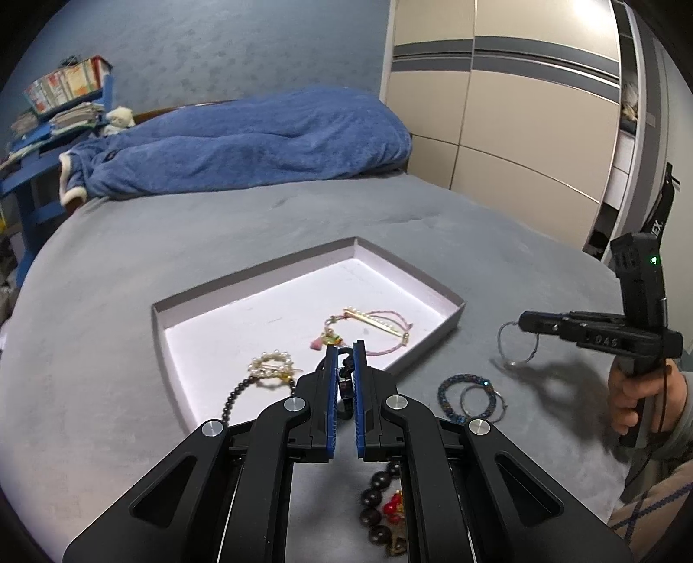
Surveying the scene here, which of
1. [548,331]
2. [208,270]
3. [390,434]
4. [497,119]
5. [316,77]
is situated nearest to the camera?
[390,434]

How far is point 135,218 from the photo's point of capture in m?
0.51

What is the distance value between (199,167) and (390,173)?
0.77 metres

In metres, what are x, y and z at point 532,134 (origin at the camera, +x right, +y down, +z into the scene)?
(0.920, -0.751, 0.927)

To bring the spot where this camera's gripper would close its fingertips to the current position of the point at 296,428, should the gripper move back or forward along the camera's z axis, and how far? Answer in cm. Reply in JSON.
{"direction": "back", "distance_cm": 5.9}

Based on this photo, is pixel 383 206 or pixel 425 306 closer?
pixel 425 306

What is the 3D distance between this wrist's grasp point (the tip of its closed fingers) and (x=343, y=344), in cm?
13.2

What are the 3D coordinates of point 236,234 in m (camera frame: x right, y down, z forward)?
(-0.205, -0.096, 0.459)

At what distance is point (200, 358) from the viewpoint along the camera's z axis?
0.22 m

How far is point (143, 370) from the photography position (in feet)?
0.65

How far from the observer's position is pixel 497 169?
46.68 inches

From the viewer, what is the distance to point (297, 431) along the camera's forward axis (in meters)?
0.07

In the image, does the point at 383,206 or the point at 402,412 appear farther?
the point at 383,206

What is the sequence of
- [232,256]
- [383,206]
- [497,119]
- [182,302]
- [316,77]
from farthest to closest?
[316,77], [497,119], [383,206], [232,256], [182,302]

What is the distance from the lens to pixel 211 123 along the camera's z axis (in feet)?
2.74

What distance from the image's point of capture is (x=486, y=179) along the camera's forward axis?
1270 millimetres

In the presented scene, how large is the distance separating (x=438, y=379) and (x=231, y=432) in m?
0.21

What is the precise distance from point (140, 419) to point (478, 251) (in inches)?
23.31

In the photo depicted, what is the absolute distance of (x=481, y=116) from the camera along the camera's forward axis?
3.738ft

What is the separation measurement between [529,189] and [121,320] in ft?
5.09

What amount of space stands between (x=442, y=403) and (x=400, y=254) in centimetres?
28.4

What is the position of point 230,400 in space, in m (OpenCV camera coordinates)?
(-0.096, 0.094, 0.191)

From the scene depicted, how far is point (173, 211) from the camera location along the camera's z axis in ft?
1.84

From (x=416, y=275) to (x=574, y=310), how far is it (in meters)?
0.33

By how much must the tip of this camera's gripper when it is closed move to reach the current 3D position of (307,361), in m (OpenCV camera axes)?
(-0.037, 0.036, 0.110)

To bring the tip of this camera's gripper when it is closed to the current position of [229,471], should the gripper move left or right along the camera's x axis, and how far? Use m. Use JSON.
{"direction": "left", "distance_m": 0.033}

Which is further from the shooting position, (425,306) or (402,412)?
(425,306)
